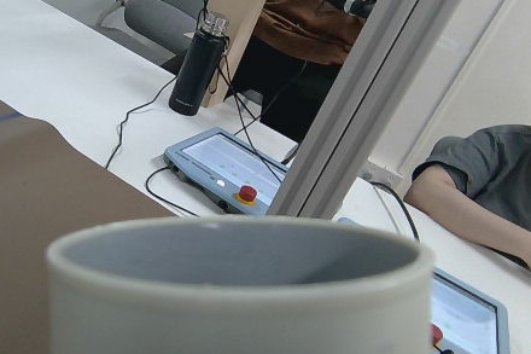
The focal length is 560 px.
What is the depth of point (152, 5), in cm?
254.8
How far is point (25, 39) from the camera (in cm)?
129.7
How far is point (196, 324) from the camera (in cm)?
9.6
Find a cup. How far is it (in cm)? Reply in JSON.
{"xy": [219, 324], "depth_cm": 9.6}
